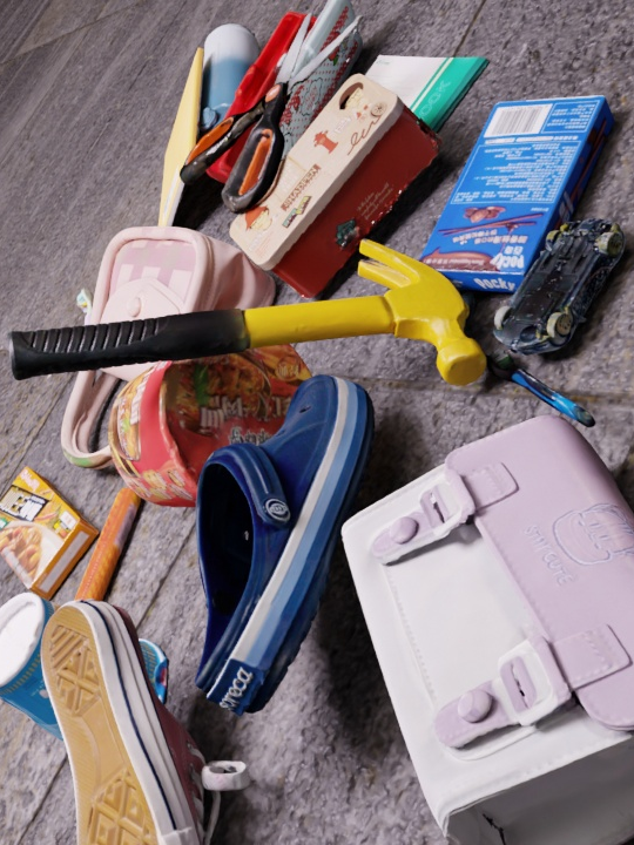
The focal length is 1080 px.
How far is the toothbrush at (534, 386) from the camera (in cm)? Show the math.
Opposite edges: (486, 355), (595, 421)
Actual size parallel to the image plane ≈ 7.2 cm
Size in pixels = √((595 − 486)² + (421 − 355)²) = 127 px
Depth = focal length × actual size ÷ size in pixels = 1080 × 7.2 ÷ 127 = 61.2 cm
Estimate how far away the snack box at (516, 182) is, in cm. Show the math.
Opposite edges: (565, 97), (471, 290)
Actual size parallel to the image plane ≈ 15.0 cm
Size in pixels = √((565 − 471)² + (290 − 97)²) = 215 px
Depth = focal length × actual size ÷ size in pixels = 1080 × 15.0 ÷ 215 = 75.3 cm
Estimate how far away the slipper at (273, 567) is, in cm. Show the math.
Opposite edges: (327, 376), (219, 706)
Actual size parallel to the image plane ≈ 21.2 cm
Size in pixels = √((327 − 219)² + (706 − 376)²) = 347 px
Depth = focal length × actual size ÷ size in pixels = 1080 × 21.2 ÷ 347 = 66.0 cm
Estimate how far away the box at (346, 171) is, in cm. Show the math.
Opposite edges: (403, 102), (262, 269)
Actual size parallel to the image plane ≈ 17.8 cm
Size in pixels = √((403 − 262)² + (269 − 102)²) = 219 px
Depth = focal length × actual size ÷ size in pixels = 1080 × 17.8 ÷ 219 = 87.8 cm
